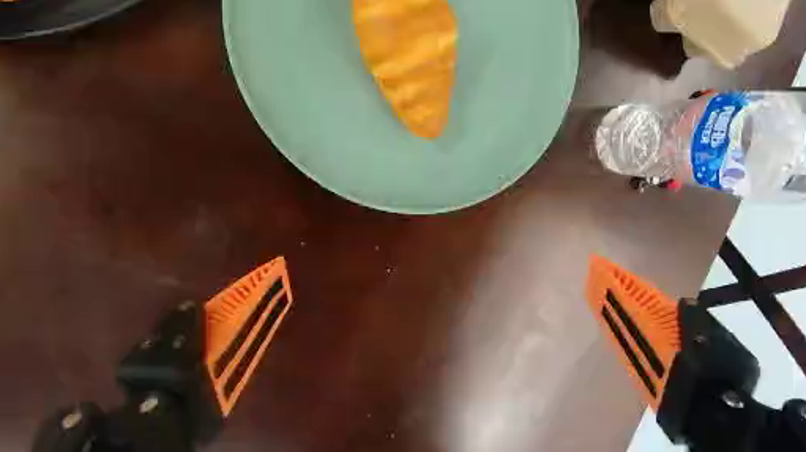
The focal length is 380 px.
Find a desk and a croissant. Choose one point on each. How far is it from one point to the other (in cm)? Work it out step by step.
Desk: at (391, 411), depth ≈ 30.6 cm
Croissant: at (404, 33), depth ≈ 23.4 cm
Offset in the image plane ≈ 28.0 cm
Depth offset = 30.6 - 23.4 = 7.2 cm
Straight-line distance = sqrt(offset in the image plane^2 + depth offset^2) = sqrt(28.0^2 + 7.2^2) = 28.9 cm
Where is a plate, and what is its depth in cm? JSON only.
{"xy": [278, 81], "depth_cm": 25.0}
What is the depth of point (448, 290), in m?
0.31
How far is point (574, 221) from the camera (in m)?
0.34
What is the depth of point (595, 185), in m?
0.35
